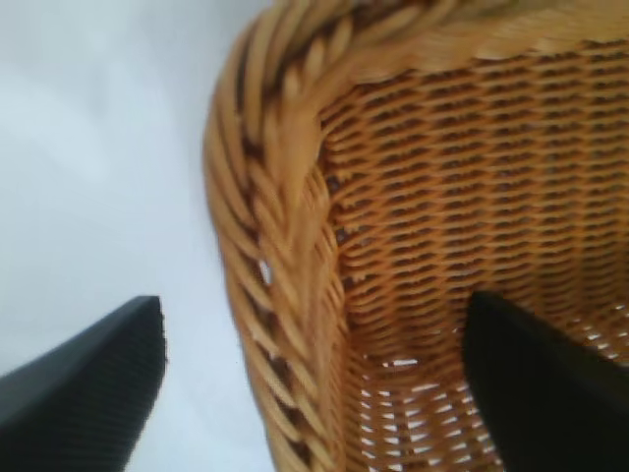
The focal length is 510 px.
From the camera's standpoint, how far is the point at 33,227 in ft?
0.603

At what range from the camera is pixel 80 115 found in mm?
174

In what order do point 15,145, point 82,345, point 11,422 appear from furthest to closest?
point 15,145, point 82,345, point 11,422

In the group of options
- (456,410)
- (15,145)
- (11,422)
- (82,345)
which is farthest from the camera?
(456,410)

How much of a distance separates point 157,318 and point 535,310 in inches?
6.67

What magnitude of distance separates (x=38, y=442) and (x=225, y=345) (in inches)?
5.89

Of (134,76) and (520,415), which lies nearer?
(520,415)

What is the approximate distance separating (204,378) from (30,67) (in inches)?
5.45

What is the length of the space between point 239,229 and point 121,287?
12.3 centimetres

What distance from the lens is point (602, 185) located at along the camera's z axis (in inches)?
8.08

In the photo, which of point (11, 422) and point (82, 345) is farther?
point (82, 345)

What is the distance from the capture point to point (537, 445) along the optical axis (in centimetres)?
9.1

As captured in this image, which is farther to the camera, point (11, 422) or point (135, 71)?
point (135, 71)

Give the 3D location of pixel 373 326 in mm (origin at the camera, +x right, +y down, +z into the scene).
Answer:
(22, 43, 207)

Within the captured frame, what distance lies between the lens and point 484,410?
11.5 cm

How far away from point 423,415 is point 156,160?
0.142 meters

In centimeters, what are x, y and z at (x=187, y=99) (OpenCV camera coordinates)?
(-4.7, -4.3, 18.0)

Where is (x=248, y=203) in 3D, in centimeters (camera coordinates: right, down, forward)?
(-1.4, -0.4, 9.6)

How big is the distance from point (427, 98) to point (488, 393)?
10.3 centimetres

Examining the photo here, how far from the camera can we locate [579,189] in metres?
0.205

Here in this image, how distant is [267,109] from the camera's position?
0.091 m

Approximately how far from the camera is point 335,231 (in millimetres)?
188

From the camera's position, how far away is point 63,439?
0.078 metres
